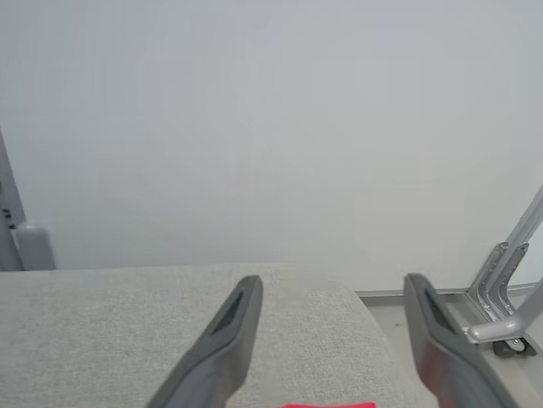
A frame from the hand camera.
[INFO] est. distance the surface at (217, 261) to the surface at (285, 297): 0.358m.
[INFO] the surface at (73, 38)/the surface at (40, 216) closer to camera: The surface at (73, 38).
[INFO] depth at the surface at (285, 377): 0.262m.
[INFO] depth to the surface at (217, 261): 0.689m.
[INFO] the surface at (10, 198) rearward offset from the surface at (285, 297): 0.224m.
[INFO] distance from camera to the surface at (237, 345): 0.081m.
